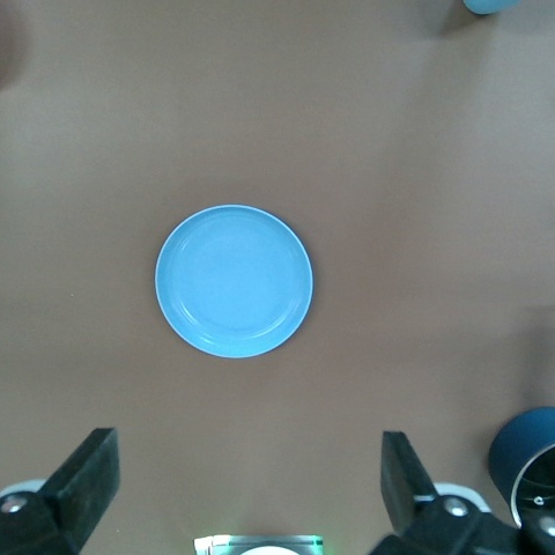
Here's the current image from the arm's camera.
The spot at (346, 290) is 0.0 centimeters above the table.
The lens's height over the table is 57.5 centimeters.
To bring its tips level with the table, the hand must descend 42.9 centimeters.
